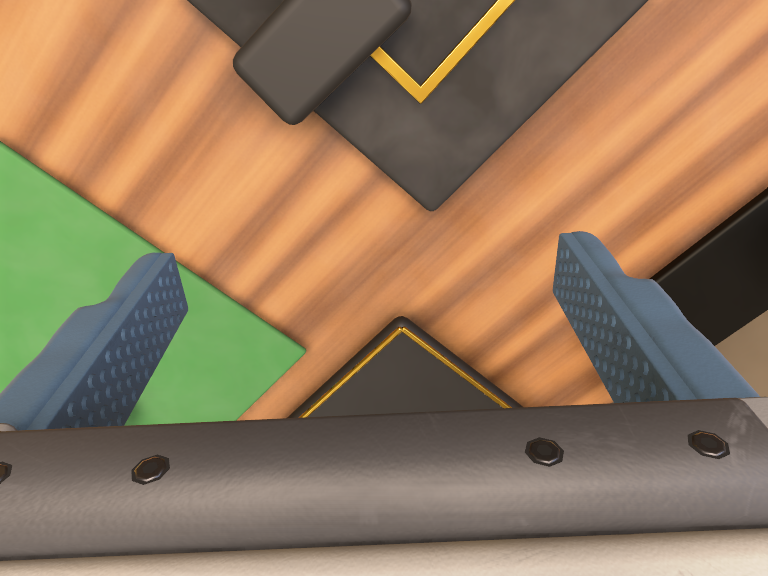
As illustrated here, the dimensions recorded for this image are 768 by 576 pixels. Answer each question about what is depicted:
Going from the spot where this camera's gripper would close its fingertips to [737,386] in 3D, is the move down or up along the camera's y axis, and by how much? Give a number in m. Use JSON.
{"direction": "down", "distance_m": 0.022}

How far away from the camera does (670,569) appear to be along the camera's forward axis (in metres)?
0.055

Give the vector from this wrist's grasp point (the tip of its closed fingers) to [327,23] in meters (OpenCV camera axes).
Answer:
(-0.026, -0.138, 0.134)

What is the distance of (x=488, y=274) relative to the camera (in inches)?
16.73

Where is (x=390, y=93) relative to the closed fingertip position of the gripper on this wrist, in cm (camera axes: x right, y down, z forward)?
(0.9, -11.7, 18.0)

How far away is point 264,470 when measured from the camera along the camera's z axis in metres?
0.069

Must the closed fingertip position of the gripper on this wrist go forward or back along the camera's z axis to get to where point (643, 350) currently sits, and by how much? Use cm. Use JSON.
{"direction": "back", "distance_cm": 5.5}

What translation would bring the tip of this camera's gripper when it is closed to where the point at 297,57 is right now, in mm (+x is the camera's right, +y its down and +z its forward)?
(-44, -124, 143)

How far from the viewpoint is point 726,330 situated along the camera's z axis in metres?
0.442

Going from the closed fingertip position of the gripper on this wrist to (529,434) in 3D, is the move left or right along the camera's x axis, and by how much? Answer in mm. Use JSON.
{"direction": "right", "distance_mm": 24}

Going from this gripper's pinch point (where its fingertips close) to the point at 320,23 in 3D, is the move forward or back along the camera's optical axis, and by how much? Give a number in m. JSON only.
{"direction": "forward", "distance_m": 0.134}

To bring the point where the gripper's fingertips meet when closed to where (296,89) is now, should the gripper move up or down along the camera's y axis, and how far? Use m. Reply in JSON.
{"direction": "up", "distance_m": 0.110}

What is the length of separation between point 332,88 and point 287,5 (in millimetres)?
48

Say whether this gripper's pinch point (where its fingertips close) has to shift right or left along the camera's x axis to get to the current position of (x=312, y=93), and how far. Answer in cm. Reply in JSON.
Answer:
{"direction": "left", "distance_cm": 3.6}

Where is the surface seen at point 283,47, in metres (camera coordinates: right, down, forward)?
(-0.056, -0.133, 0.304)

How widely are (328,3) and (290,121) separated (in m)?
0.068

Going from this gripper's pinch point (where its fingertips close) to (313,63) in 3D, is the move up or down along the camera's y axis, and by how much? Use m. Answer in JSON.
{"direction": "up", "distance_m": 0.121}

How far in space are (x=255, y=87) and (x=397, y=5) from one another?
9.2cm

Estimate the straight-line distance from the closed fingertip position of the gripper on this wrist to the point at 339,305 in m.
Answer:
0.276

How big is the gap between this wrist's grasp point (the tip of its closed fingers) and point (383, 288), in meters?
0.266
